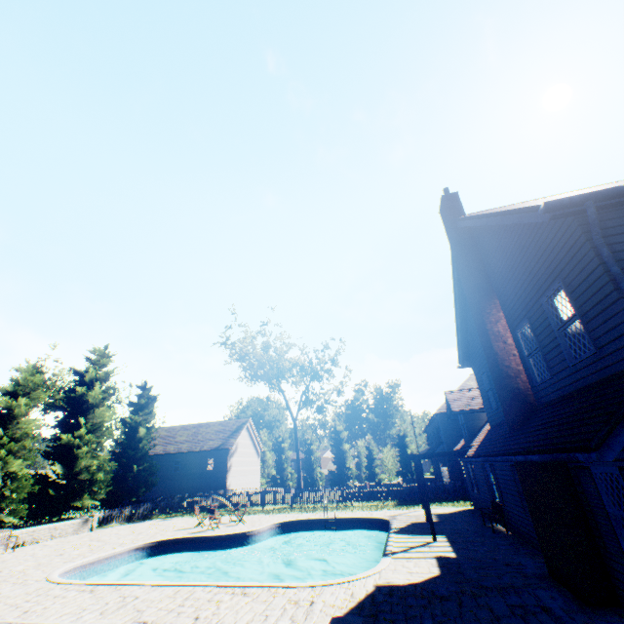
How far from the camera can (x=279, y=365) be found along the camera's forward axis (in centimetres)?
4178

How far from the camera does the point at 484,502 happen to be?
1684 centimetres

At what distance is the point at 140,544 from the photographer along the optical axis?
15617 millimetres

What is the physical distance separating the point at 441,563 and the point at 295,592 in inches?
187

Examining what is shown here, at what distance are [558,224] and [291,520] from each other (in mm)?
21188

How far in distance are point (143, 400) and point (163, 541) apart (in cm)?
1837

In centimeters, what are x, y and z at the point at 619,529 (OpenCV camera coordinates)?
(595, 422, 604)

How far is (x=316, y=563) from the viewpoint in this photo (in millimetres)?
19016

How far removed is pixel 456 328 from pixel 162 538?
726 inches

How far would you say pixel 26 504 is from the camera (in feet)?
61.9

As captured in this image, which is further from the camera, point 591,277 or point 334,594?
point 334,594

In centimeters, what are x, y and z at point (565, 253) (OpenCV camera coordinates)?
(499, -116, 613)

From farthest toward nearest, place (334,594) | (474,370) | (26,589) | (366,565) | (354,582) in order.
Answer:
(366,565), (474,370), (26,589), (354,582), (334,594)

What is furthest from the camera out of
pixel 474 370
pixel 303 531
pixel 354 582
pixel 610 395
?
pixel 303 531

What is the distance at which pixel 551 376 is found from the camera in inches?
293

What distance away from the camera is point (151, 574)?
1559 cm

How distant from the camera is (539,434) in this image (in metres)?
6.53

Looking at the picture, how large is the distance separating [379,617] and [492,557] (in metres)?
5.72

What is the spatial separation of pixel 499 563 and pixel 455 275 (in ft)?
32.0

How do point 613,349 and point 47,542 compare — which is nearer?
point 613,349

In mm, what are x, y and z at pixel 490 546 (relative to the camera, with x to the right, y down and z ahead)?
(6411, 8402, 11180)

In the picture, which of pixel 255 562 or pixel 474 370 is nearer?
pixel 474 370

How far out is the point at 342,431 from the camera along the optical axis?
5666 cm
